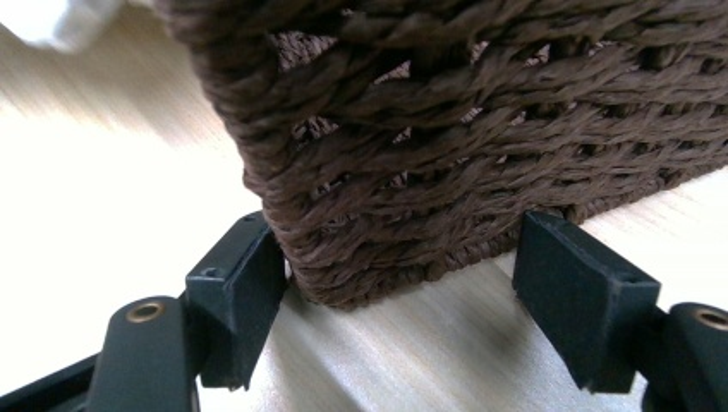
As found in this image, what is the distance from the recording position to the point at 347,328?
0.098 metres

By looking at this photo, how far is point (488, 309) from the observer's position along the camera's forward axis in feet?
0.316

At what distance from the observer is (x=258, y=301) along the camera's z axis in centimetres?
7.3

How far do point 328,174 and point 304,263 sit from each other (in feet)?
0.069

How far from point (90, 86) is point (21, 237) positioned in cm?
6.4

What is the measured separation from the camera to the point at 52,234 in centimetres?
11.1

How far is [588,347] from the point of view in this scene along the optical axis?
67 mm

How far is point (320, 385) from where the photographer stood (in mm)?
93

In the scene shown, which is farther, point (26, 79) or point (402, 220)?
point (26, 79)

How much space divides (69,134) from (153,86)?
0.109 feet

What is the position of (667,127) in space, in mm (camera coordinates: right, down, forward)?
(62, -16, 76)

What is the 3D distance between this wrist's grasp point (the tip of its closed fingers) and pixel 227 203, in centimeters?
5.2

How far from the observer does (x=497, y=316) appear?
0.309 feet

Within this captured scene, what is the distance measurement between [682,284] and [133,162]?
0.540 ft

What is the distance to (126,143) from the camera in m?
0.129

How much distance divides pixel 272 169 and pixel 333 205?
0.043 feet

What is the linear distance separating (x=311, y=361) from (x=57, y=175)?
0.104m

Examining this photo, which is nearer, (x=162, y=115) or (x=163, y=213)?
(x=163, y=213)

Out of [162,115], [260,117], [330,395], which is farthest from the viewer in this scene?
[162,115]

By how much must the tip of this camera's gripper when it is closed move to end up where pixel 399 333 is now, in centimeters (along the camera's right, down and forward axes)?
(0.1, 2.7, -1.4)

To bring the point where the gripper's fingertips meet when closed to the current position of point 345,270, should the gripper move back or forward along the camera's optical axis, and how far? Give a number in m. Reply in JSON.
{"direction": "back", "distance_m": 0.035}

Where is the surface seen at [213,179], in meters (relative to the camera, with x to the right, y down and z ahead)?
(-0.048, -0.009, 0.121)

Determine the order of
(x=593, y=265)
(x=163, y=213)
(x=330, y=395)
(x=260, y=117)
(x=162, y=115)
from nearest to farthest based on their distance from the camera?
(x=260, y=117), (x=593, y=265), (x=330, y=395), (x=163, y=213), (x=162, y=115)

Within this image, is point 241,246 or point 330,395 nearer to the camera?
point 241,246

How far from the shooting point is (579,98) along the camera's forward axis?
61 mm

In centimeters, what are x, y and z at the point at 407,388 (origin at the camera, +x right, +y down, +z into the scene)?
(1.1, 4.6, 9.4)

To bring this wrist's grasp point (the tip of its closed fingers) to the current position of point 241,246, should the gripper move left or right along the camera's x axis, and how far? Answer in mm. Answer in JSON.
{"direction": "left", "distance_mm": 32}
